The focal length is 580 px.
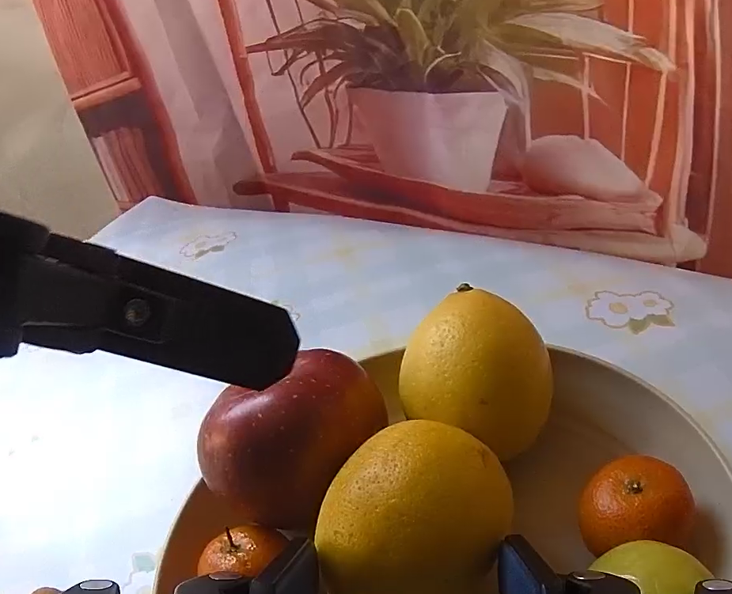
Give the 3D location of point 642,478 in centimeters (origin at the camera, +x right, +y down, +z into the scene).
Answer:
(8.3, 5.2, 15.8)

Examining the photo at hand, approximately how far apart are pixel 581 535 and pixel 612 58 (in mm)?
298

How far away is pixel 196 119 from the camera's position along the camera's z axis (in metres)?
0.597

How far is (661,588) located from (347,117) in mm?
454

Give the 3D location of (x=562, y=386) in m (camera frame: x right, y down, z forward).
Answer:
(0.075, 0.033, 0.216)

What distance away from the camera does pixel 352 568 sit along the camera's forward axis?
0.124 m

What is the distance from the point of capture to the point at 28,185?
892 millimetres

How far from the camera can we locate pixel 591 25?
1.090 ft

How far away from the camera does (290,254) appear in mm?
399

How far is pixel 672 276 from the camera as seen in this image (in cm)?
29.6

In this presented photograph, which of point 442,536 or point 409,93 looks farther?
point 409,93

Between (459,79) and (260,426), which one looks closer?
(260,426)

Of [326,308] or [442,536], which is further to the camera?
[326,308]

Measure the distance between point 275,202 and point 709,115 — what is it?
0.430 m

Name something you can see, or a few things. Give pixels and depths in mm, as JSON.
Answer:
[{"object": "small stemmed orange mandarin", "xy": [242, 550], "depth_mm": 175}, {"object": "pale green apple", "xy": [654, 569], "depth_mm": 119}, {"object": "red chair", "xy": [436, 55], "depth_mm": 409}, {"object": "dark red apple", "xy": [290, 435], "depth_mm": 177}, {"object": "wide cream round plate", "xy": [680, 437], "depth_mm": 177}]

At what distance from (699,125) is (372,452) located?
0.324 m

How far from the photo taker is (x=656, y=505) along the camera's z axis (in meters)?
0.150

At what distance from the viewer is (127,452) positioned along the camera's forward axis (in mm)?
275
